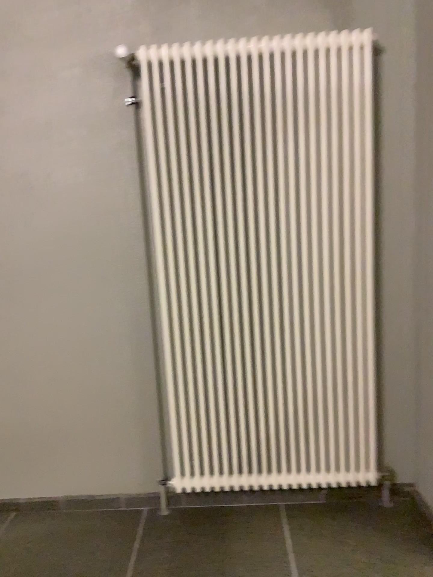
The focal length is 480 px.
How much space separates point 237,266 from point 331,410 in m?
0.80

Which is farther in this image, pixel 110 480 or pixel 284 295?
pixel 110 480

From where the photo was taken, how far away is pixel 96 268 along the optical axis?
88.3 inches

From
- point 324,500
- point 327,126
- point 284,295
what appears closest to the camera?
point 327,126

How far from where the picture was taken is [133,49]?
2.05 metres

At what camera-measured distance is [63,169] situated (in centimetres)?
218

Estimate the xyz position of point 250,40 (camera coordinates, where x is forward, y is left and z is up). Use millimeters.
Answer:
(1981, -144, 1000)

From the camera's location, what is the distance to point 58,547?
83.3 inches

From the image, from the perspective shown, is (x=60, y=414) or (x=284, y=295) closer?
(x=284, y=295)

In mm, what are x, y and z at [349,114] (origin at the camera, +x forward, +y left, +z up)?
(1991, -557, 696)

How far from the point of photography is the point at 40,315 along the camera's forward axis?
2289 mm

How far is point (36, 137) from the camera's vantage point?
2156mm

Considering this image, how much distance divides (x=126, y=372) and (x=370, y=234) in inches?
51.0

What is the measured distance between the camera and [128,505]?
2.37 meters

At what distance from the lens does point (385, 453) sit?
2.38 metres

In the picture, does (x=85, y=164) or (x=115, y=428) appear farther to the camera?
(x=115, y=428)

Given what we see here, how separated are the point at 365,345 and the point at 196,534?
114cm

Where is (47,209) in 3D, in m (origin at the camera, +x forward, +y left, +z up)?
(2.21, 0.78, 0.33)

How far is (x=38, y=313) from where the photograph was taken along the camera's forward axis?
229 cm

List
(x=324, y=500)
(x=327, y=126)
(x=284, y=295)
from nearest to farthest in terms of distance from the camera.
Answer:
(x=327, y=126) < (x=284, y=295) < (x=324, y=500)

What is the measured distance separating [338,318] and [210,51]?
126 cm

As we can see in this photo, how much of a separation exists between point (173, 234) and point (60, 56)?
92 centimetres

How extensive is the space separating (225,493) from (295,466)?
1.32 ft
